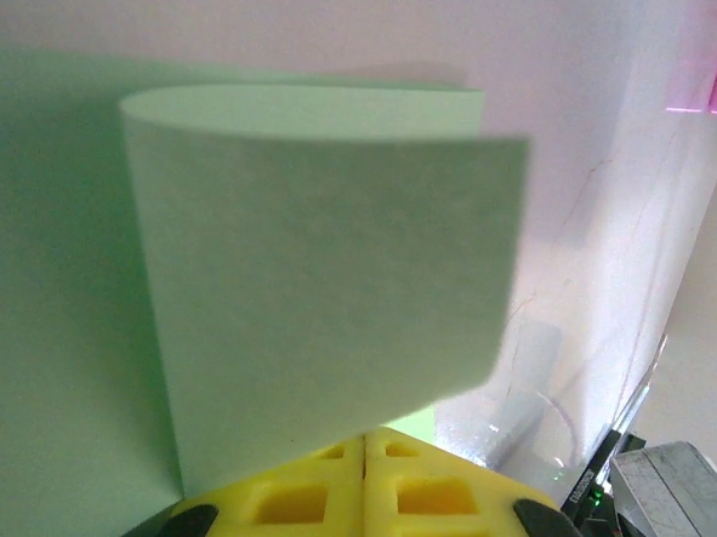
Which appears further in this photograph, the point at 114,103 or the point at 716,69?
the point at 716,69

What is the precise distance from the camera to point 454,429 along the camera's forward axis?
0.442 feet

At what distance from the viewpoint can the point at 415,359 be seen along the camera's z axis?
0.309 ft

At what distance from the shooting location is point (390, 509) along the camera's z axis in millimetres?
62

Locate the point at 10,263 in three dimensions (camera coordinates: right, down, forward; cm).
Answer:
(-3.0, 0.0, 4.1)

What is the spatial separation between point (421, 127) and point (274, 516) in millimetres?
65

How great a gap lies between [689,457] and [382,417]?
0.100 m

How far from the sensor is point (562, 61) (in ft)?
0.372

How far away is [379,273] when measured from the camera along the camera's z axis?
0.247 ft

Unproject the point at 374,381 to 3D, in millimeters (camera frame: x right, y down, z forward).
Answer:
(3, 20, 86)

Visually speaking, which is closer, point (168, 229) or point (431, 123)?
point (168, 229)

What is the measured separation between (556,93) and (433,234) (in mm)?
61

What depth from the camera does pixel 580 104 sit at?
13.1 centimetres

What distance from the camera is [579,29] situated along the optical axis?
0.377ft

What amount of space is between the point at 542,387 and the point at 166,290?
18.0 centimetres

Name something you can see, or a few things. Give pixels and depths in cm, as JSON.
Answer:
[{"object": "paper", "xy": [320, 287], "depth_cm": 6.9}]

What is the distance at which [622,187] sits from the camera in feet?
0.638

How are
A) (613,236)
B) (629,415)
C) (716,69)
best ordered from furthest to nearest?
(629,415) → (716,69) → (613,236)
